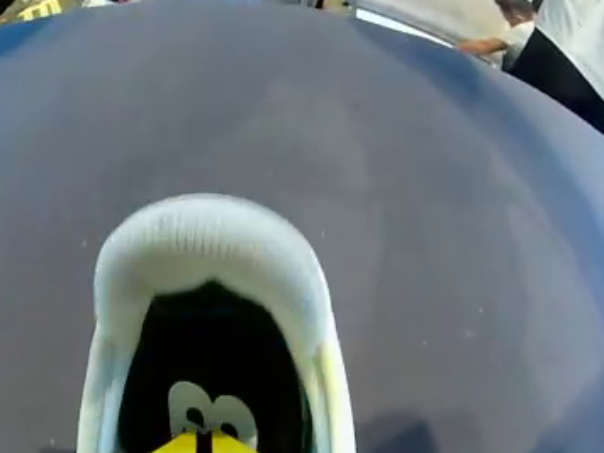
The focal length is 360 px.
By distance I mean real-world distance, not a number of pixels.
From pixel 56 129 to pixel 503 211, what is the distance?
32.2 cm

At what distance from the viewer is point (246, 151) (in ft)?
0.692

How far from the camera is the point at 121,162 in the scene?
19.0cm

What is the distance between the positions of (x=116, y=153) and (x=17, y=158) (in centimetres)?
7.1

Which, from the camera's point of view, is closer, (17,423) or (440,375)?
(17,423)

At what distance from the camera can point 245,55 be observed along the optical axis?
253mm

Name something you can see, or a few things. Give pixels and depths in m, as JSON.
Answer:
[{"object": "padded collar", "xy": [209, 226], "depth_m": 0.058}, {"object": "dark insole", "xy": [209, 370], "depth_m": 0.090}]

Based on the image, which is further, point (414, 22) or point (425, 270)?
point (414, 22)

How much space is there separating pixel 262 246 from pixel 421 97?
27.0 cm

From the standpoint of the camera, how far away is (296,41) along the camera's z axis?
10.77 inches

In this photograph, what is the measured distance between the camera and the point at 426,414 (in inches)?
6.70

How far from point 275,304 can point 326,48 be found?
269 mm

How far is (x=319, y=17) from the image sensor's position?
301 mm

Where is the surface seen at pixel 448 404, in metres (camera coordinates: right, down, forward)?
(0.090, 0.094, 0.176)

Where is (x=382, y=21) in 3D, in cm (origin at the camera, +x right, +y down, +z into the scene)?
(52.6, -116.3, 177.2)

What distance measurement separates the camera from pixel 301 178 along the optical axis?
21.1 centimetres

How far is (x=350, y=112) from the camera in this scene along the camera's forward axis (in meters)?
0.247

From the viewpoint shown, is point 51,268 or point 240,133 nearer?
point 51,268
